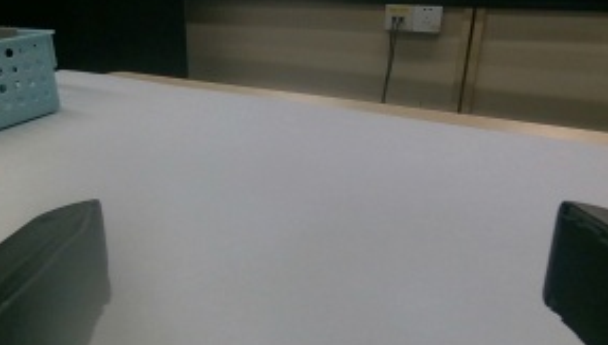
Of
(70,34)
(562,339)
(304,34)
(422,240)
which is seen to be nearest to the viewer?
(562,339)

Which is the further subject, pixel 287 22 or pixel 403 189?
pixel 287 22

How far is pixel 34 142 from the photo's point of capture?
0.409 meters

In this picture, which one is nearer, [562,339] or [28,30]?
[562,339]

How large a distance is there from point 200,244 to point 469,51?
1.355m

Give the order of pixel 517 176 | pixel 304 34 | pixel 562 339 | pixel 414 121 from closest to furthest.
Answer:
pixel 562 339 → pixel 517 176 → pixel 414 121 → pixel 304 34

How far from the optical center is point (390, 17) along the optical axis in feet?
4.760

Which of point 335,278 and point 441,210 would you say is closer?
point 335,278

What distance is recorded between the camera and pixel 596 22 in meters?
1.283

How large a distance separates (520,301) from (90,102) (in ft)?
1.582

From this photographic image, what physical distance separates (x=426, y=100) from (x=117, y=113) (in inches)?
48.15

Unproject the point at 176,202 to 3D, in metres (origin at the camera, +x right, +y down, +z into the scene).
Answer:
(-0.087, 0.020, 0.310)

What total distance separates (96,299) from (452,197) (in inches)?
10.73

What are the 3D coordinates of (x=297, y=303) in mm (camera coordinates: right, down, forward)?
(-3, 63, 220)

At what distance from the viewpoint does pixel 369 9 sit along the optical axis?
1.479m

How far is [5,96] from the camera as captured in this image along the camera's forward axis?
435 mm

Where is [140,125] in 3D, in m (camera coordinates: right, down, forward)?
(-0.162, -0.046, 0.452)

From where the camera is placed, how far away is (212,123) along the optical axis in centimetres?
45.6

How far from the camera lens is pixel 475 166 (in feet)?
1.196

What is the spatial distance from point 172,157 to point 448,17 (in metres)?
1.246

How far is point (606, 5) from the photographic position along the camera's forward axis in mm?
1257

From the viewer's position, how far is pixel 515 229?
280 millimetres

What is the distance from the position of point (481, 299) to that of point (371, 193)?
0.115 metres
